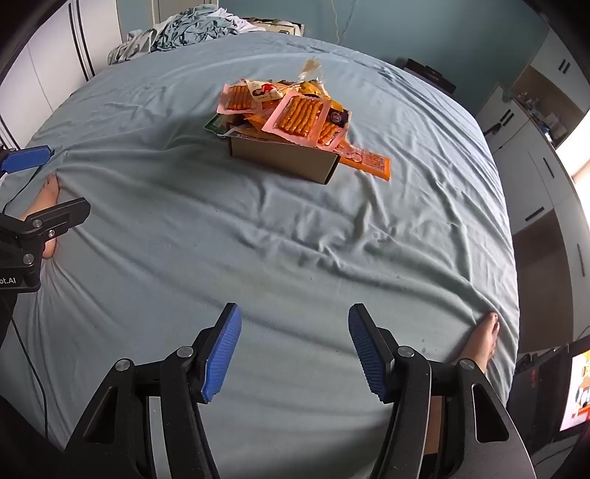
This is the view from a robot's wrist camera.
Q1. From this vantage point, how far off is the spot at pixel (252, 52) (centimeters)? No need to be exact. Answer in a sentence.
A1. I'd estimate 64cm.

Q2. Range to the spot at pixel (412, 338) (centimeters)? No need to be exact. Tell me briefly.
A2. Close to 33cm.

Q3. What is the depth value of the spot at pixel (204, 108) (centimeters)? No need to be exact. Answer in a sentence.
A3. That's 46cm.

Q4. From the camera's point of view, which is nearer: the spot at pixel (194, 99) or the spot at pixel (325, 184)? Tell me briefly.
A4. The spot at pixel (325, 184), I think.

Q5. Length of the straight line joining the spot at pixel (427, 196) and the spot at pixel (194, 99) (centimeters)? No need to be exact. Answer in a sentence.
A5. It comes to 62cm.

